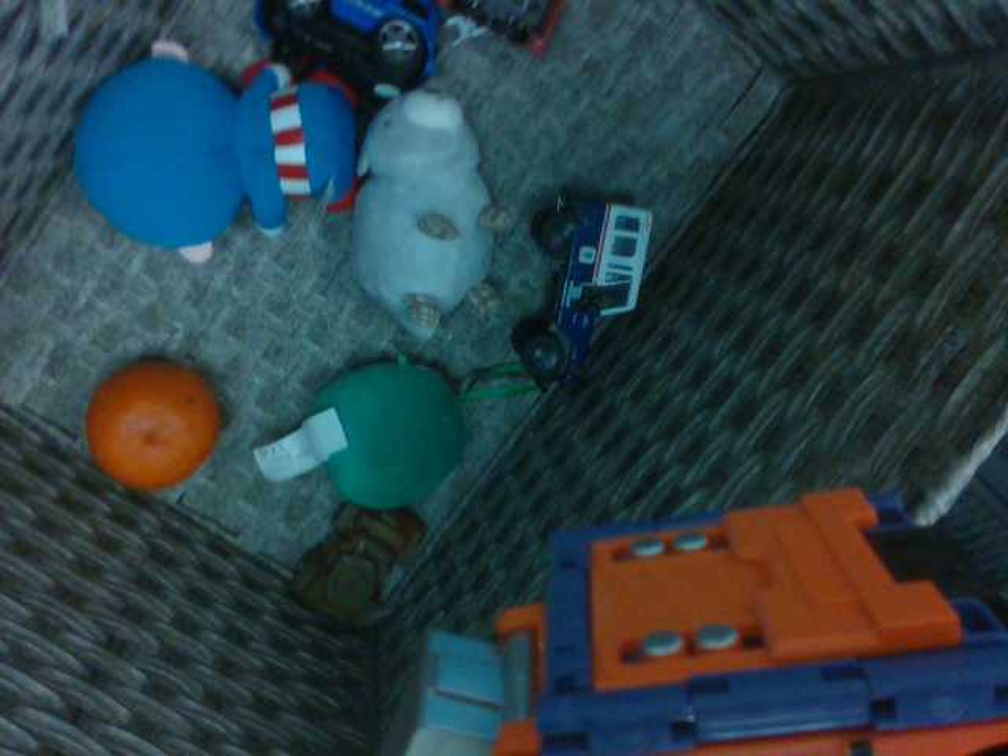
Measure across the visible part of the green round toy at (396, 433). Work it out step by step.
True size ≈ 6.4 cm
Edges: (349, 445), (463, 417)
Apparent size = √((463 - 349)² + (445 - 417)²) = 117 px
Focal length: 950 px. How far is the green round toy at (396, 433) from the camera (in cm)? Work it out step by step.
Distance = focal length × true size / apparent size = 950 × 6.4 / 117 = 52.0 cm
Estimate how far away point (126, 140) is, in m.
0.39
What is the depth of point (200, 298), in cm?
47.9
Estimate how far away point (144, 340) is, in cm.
48.2
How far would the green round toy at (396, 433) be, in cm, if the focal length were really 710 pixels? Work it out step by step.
Distance = focal length × true size / apparent size = 710 × 6.4 / 117 = 38.8 cm
